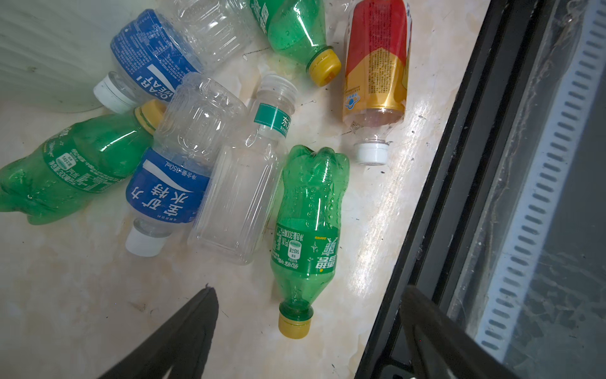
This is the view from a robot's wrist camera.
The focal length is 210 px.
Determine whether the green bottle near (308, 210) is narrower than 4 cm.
No
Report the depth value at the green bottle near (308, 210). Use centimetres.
17.6 cm
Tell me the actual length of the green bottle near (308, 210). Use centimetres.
15.7 cm
